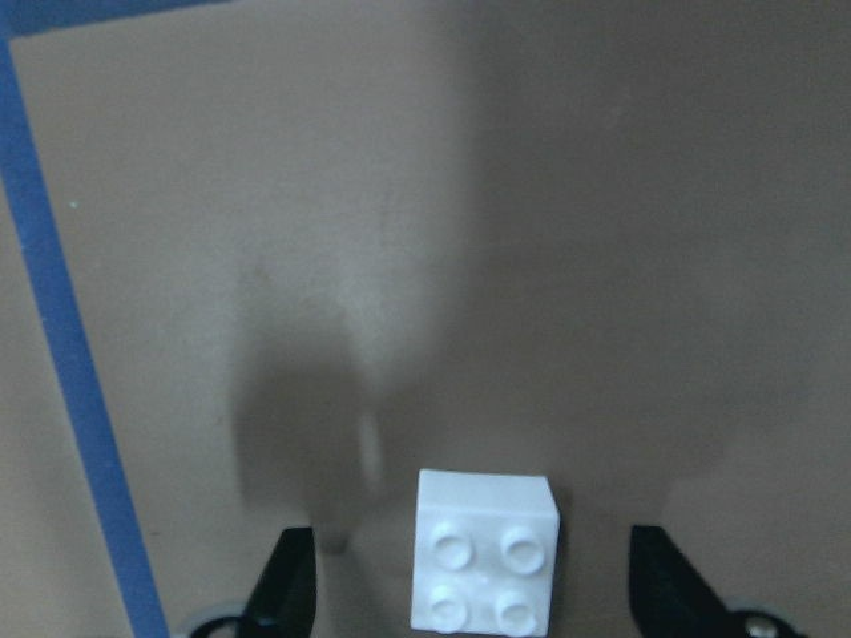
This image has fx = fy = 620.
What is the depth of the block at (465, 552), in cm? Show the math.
Actual span ≈ 3.2 cm
Endpoints: (415, 550), (554, 558)
Apparent span = √((554 − 415)² + (558 − 550)²) = 139 px
Depth = focal length × actual span / apparent span = 620 × 3.2 / 139 = 14.3 cm
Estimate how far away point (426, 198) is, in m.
0.142
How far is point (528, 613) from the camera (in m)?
0.146
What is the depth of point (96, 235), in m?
0.146
